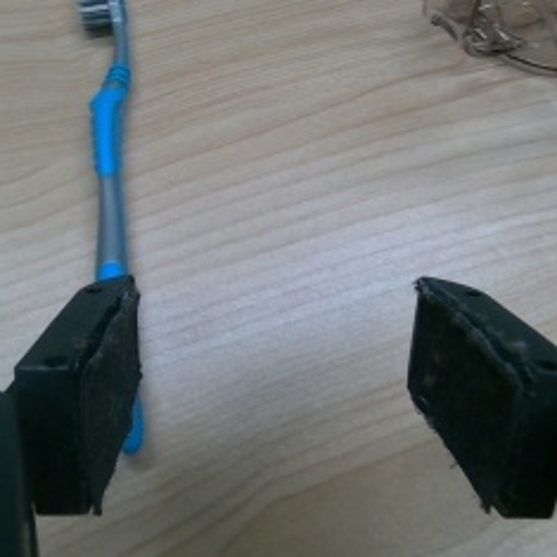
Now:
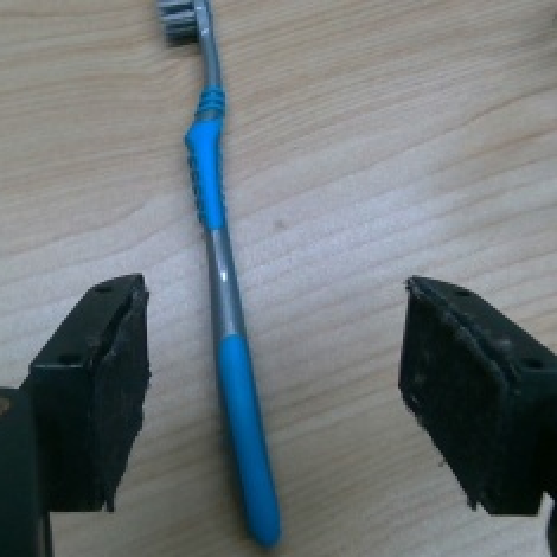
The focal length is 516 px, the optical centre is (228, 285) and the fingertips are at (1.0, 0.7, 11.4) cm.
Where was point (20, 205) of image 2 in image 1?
out of view
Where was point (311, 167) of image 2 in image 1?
[208, 133]
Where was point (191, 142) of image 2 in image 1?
[93, 105]
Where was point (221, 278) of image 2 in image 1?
[107, 216]
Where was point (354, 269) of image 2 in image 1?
[240, 216]
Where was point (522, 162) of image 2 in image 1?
[403, 130]
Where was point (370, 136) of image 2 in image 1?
[265, 109]
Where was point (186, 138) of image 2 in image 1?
[90, 104]
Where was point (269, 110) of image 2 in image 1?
[173, 88]
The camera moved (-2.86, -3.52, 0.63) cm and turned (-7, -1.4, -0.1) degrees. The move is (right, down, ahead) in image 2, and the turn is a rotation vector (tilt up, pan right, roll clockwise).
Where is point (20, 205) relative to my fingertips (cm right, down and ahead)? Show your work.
Match in image 1: out of view, so can't triangulate
Depth ≈ 15.7 cm
Right of the camera = (x − centre x) × depth / focal length = (20 − 228) × 15.7 / 516 = -6.3 cm
Down from the camera = (y − centre y) × depth / focal length = (205 − 285) × 15.7 / 516 = -2.4 cm
From the fingertips = (right, down, depth) − fingertips = (-6.3, -2.4, 15.7) − (1.0, 0.7, 11.4) = (-7.3, -3.1, 4.3) cm
Would the fingertips close on that exact spot? no
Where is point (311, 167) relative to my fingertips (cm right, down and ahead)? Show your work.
Match in image 1: (208, 133)
Lens distortion: small
Without the rotation = (208, 133) rotated by (7, 1.4, 0.1) degrees = (220, 62)
Parallax in y = 62 − 167 = -105 px
Pixels from centre = 62 − 285 = -223 px
Depth = (focal length × move down − pixels from centre × move ahead) / parallax = (516 × (-3.52) − (-223) × 0.63) / (-105) = (-1816.32 − (-140.49)) / (-105) = -1675.83 / (-105) = 16.0 cm
Right of the camera = (x − centre x) × depth / focal length = (311 − 228) × 16.0 / 516 = 2.6 cm
Down from the camera = (y − centre y) × depth / focal length = (167 − 285) × 16.0 / 516 = -3.7 cm
From the fingertips = (right, down, depth) − fingertips = (2.6, -3.7, 16.0) − (1.0, 0.7, 11.4) = (1.6, -4.4, 4.6) cm
Would the fingertips close on that exact spot? no
